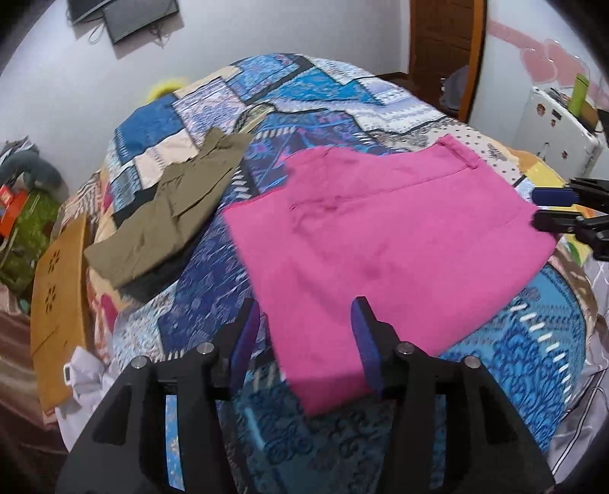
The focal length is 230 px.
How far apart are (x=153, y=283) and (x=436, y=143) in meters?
0.405

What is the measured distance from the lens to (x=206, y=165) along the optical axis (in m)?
0.363

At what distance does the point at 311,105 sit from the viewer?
1.165 ft

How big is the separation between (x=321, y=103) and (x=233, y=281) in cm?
35.5

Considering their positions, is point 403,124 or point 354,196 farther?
point 403,124

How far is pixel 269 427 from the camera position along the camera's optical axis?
10.6 centimetres

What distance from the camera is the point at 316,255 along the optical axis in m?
0.147

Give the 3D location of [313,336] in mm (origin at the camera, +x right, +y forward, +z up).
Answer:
(4, 121, -50)

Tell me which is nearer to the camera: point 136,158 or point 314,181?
point 314,181

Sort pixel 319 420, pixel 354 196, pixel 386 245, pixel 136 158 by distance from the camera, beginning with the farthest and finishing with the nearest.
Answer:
pixel 136 158, pixel 354 196, pixel 386 245, pixel 319 420

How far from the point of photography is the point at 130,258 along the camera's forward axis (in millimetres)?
292

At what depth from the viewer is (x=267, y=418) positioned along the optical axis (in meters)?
0.111

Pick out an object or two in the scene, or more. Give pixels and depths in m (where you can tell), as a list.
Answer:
- white appliance (560, 125)
- patchwork bedspread (289, 114): 0.328 m
- wooden board (57, 304)

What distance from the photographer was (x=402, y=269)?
5.02 inches

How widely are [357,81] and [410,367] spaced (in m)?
0.617

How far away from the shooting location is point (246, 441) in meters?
0.101

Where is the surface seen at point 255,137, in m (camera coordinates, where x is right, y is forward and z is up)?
(-0.070, 0.298, 0.152)

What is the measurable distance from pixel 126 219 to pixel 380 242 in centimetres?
45.2
